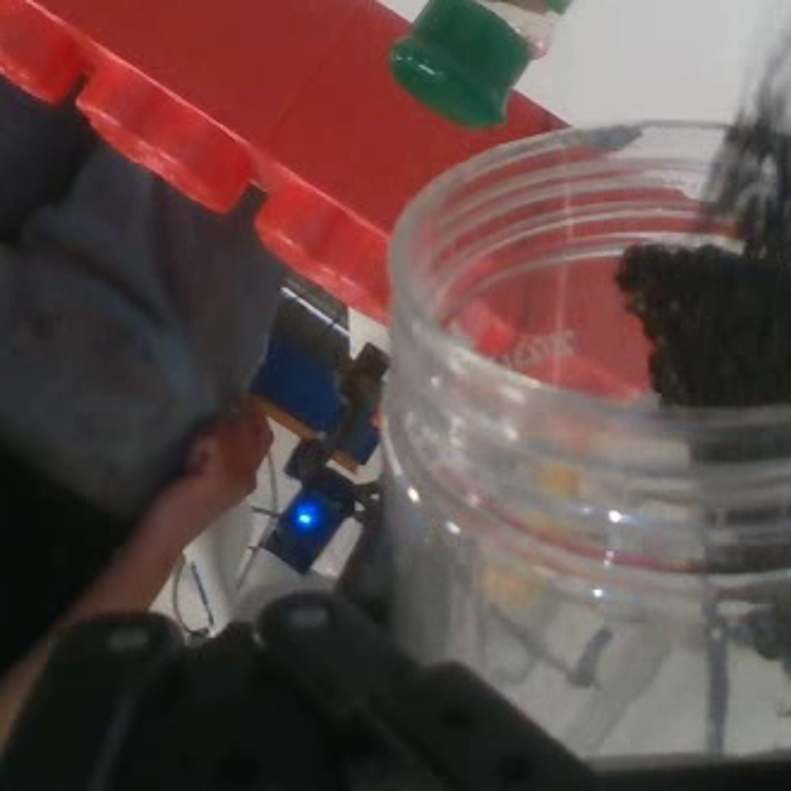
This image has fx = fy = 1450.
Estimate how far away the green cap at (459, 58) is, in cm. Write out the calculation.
Actual size ≈ 3.1 cm
Endpoints: (415, 24), (506, 95)
Apparent size = √((506 − 415)² + (95 − 24)²) = 115 px
Distance = focal length × actual size / apparent size = 1450 × 3.1 / 115 = 39.1 cm
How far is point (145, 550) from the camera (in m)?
1.108
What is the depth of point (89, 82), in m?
0.987
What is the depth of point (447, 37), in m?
0.388
